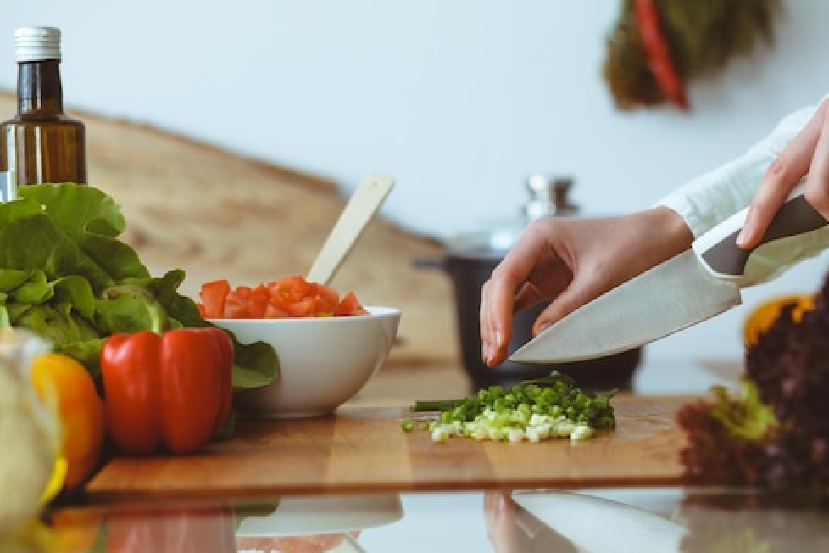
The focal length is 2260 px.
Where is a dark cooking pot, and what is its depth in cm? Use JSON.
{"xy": [512, 372], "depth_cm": 227.6}
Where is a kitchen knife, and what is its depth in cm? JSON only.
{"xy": [665, 292], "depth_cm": 159.0}
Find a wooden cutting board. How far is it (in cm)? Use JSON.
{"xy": [402, 460], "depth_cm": 147.0}
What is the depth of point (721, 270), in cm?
155.8
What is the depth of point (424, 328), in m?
2.739
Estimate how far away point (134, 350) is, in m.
1.487
